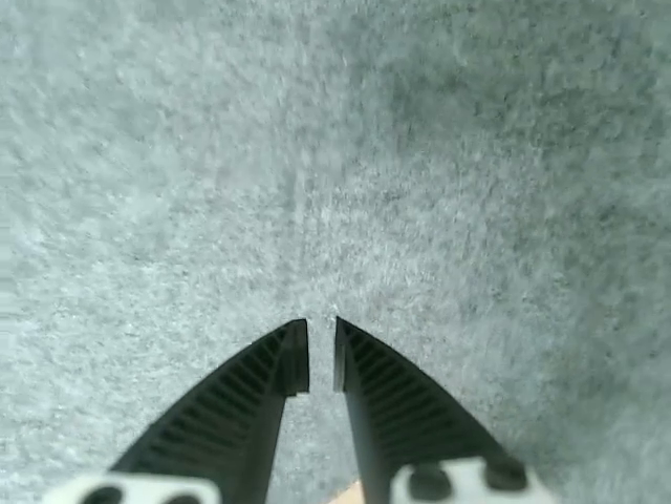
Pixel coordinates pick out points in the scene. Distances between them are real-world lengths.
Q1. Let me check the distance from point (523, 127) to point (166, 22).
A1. 14.2 centimetres

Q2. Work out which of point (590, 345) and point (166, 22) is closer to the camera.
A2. Point (166, 22)

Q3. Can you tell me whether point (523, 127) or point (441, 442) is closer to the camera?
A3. Point (441, 442)

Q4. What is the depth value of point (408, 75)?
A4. 18.2 centimetres

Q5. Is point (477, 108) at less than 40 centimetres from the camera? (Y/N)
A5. Y

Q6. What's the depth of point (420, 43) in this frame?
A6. 17.8 centimetres

